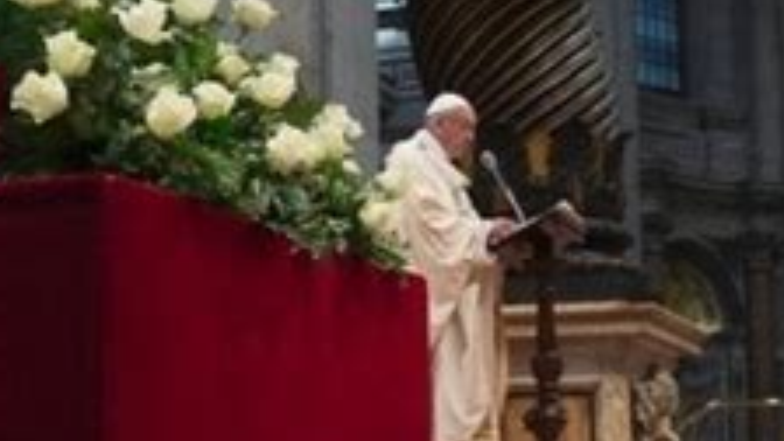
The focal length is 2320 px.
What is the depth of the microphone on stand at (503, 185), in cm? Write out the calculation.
Edge pixels: (482, 148), (523, 224)
True size ≈ 27.1 cm
Apparent size = √((523 − 482)² + (224 − 148)²) = 86 px
Depth = focal length × true size ÷ apparent size = 2320 × 27.1 ÷ 86 = 731.1 cm
